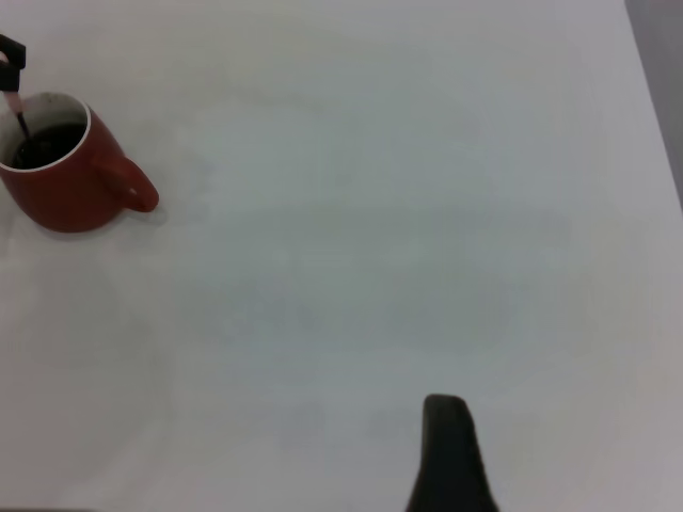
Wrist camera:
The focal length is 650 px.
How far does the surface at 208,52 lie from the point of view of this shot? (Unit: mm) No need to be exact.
Approx. 671 millimetres.

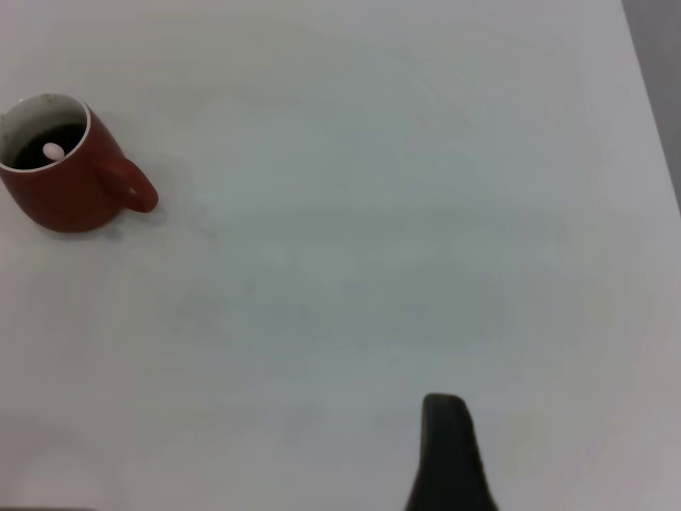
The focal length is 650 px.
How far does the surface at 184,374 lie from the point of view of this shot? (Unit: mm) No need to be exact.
Approx. 503 millimetres.

